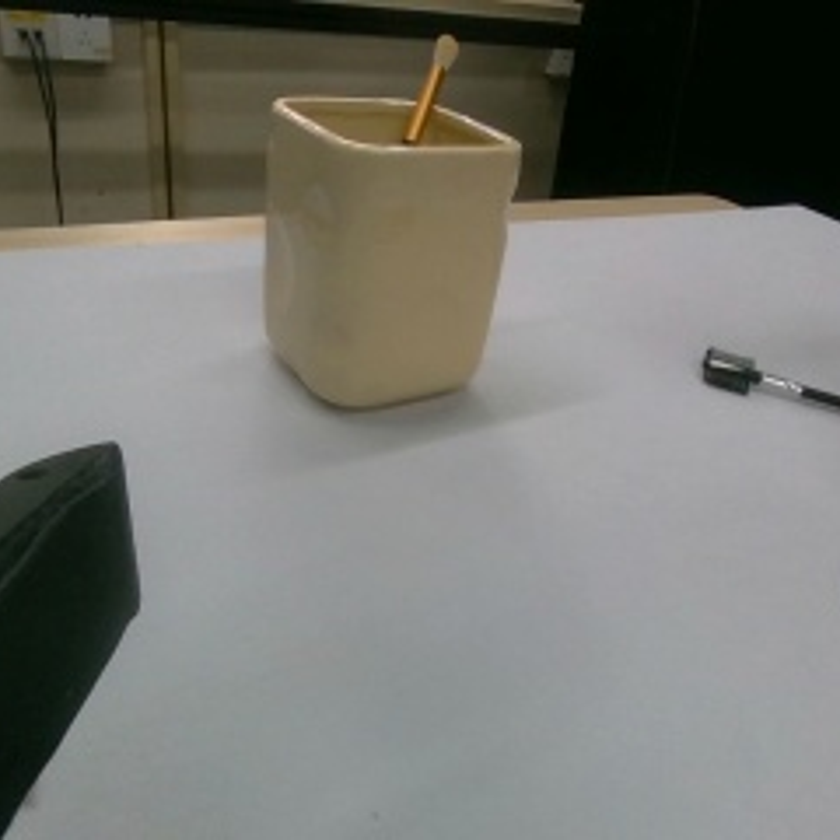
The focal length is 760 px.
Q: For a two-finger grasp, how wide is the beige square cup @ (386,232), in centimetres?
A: About 9.7 cm, judging by the image.
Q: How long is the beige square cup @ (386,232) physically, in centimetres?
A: close to 13.5 cm
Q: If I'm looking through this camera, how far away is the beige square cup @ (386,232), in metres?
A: Looks like 0.273 m.
